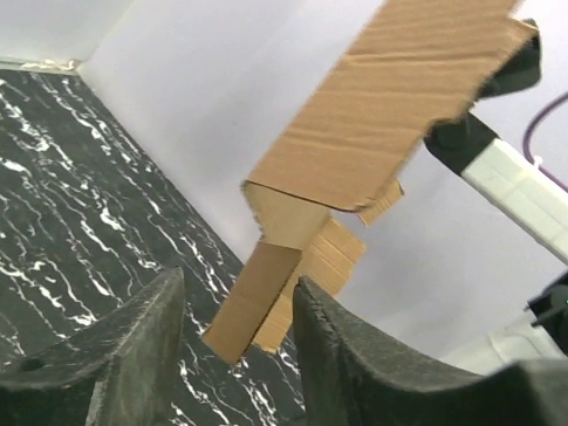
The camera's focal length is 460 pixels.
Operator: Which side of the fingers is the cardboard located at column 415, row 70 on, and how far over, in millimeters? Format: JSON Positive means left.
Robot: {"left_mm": -50}
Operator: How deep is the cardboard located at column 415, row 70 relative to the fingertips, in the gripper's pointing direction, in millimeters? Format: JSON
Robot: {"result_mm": 33}
